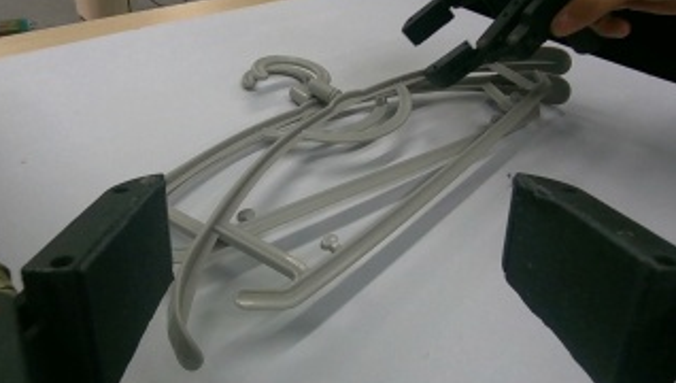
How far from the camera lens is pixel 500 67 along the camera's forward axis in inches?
16.42

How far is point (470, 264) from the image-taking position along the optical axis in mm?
275

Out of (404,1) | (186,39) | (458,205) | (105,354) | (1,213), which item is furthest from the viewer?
(404,1)

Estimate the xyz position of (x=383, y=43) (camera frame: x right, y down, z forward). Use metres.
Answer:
(0.050, -0.165, 0.512)

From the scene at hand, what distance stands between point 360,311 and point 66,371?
18.2cm

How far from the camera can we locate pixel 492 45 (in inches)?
12.72

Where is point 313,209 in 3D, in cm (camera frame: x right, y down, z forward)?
(-1.5, 1.0, 26.9)

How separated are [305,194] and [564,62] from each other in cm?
27.8

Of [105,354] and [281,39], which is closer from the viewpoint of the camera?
[105,354]

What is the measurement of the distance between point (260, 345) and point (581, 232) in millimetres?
166

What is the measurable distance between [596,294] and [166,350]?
180 mm

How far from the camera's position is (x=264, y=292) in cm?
21.8

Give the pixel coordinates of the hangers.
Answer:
(330, 158)

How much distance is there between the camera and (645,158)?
0.394m

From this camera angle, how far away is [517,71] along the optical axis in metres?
0.418

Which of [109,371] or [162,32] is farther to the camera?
[162,32]

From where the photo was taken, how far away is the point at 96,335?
66 millimetres

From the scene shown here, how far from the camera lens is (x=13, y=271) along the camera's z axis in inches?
8.65
